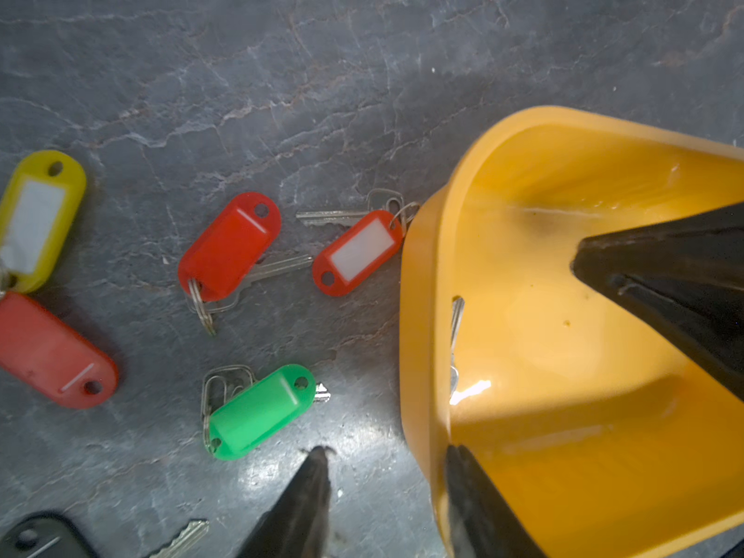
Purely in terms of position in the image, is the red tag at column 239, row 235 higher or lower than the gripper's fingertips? In the image, the red tag at column 239, row 235 appears higher than the gripper's fingertips.
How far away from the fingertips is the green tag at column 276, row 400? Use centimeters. Distance from the fingertips to the green tag at column 276, row 400: 6.4 cm.
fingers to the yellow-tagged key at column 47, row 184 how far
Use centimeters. The gap between the jaw tips and the yellow-tagged key at column 47, row 184 is about 14.5 cm.
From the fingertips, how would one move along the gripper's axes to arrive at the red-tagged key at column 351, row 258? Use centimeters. For the jaws to reach the red-tagged key at column 351, row 258, they need to travel 1.7 cm to the left, 3.0 cm up and 7.5 cm forward.
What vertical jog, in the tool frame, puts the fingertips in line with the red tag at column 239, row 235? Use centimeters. To bring the jaws onto the red tag at column 239, row 235 vertically in the wrist view, the gripper should travel 4.5 cm up.
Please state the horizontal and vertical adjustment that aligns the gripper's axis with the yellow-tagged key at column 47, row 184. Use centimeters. To line the gripper up with the yellow-tagged key at column 47, row 184 in its own frame, it should move 11.8 cm to the left and 6.7 cm up.
